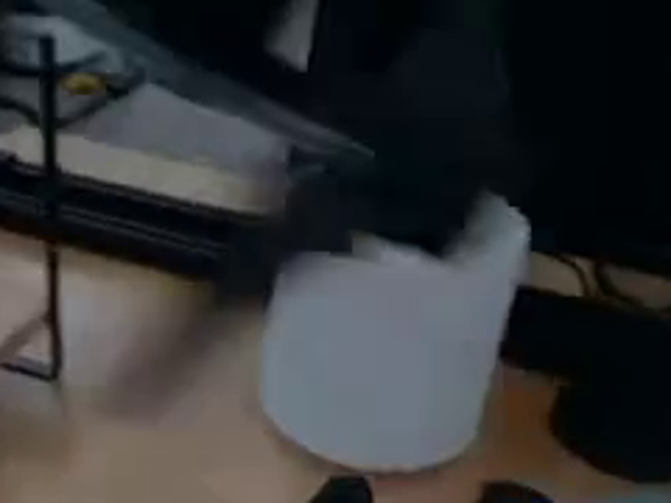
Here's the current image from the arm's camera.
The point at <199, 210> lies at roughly 26.5 inches from the camera.
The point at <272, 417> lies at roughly 18.4 inches from the camera.
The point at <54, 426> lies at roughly 17.7 inches from the camera.
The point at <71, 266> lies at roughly 23.8 inches from the camera.
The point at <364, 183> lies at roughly 8.1 inches from the camera.
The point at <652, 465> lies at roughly 18.7 inches from the camera.
